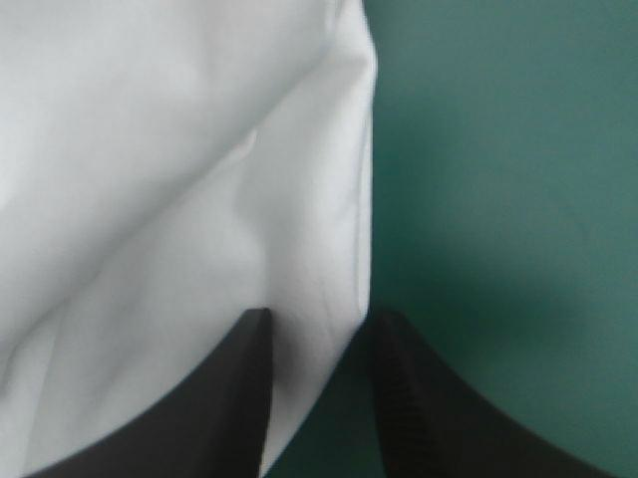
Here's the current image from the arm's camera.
The gripper's vertical error to the T-shirt at (150, 178), expressed in its own frame, is 4.2cm up.
With respect to the fingers, the T-shirt at (150, 178) is located on the left.
